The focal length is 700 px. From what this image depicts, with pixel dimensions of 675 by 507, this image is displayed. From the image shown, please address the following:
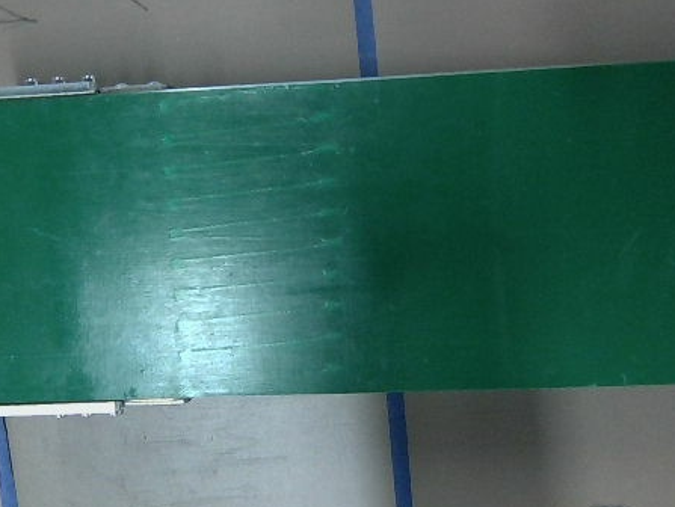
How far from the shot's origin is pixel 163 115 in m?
0.339

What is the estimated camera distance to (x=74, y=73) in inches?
15.94

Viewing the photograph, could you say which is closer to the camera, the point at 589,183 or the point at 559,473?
the point at 589,183

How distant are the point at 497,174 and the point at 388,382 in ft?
0.377

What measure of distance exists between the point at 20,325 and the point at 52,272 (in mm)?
32

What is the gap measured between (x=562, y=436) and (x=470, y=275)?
13.6cm

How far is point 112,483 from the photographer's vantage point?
0.421 metres

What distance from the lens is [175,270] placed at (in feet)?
1.133

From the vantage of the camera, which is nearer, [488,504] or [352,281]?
[352,281]

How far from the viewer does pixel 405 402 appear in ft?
1.352

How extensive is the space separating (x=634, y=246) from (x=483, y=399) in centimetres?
12.6

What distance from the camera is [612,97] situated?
337mm

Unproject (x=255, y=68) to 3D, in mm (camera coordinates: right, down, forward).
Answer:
(-47, -106, 401)

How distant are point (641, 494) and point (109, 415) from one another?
32.0 cm

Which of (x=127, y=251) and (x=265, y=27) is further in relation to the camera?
(x=265, y=27)

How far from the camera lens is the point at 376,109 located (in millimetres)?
338

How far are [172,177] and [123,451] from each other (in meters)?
0.184

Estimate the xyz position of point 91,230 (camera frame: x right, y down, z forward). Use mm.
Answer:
(-122, -12, 345)

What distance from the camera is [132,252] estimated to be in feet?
1.132

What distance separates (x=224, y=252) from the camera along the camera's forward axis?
34.5cm

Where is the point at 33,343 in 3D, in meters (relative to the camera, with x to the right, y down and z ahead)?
(-0.154, 0.046, 0.348)
